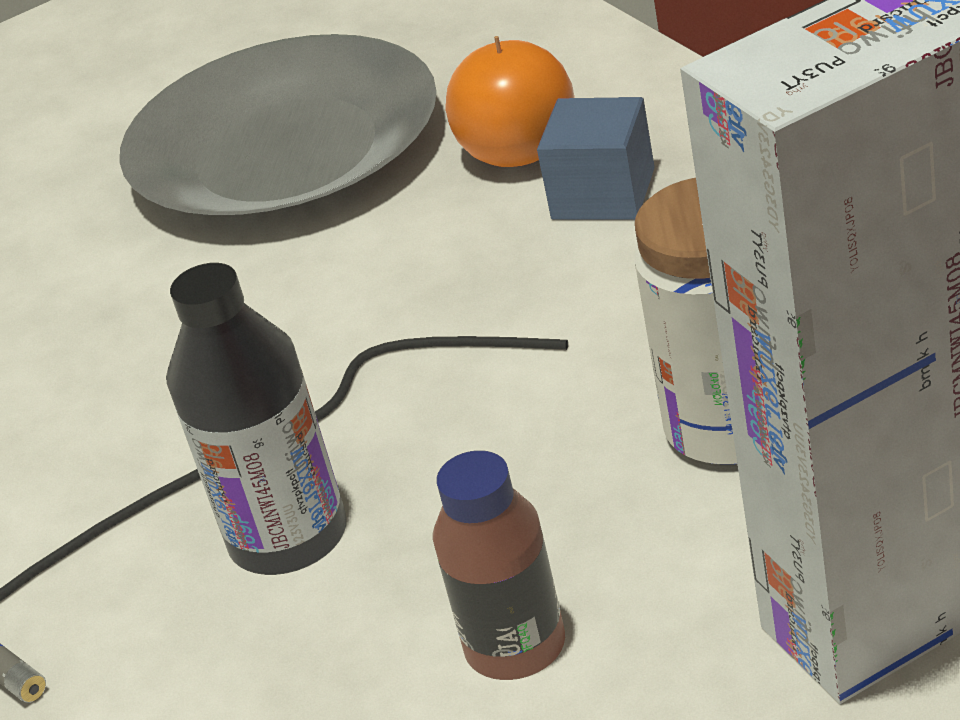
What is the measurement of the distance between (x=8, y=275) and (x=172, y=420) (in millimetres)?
197

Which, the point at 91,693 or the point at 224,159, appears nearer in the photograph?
the point at 91,693

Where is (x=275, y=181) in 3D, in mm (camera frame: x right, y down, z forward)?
(-122, -106, 1230)

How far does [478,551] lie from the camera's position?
846 millimetres

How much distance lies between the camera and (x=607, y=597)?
0.92 m

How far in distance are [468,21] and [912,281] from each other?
2.146ft

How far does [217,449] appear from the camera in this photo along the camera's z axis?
922 mm

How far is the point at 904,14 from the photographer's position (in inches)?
28.06

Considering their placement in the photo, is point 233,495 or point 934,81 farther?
point 233,495

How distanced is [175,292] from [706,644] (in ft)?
0.90

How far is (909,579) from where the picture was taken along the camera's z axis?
827 mm

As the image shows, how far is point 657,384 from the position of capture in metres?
0.96

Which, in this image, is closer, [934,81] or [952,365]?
[934,81]

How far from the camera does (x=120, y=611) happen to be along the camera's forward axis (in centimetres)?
96.9

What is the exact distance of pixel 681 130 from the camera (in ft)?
3.93

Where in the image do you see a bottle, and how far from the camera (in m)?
[251,427], 0.914 m

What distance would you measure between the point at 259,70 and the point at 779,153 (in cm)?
68.7

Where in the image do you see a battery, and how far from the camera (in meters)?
(20, 677), 0.927 meters

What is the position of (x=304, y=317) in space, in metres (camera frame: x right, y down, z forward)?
(-0.096, -0.023, 1.124)
